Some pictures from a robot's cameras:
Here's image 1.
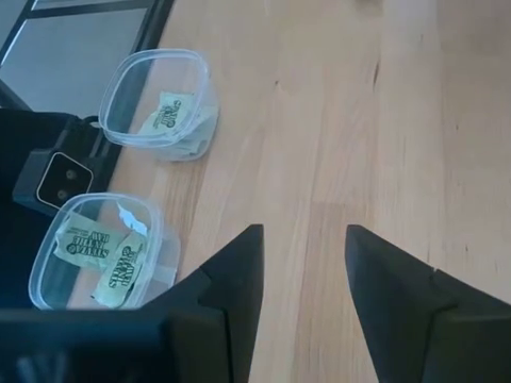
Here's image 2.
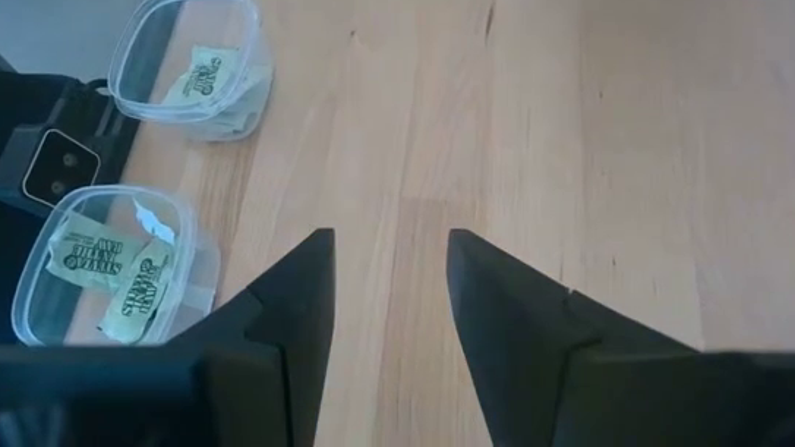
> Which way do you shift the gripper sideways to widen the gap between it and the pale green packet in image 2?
Right.
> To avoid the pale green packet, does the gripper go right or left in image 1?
Right.
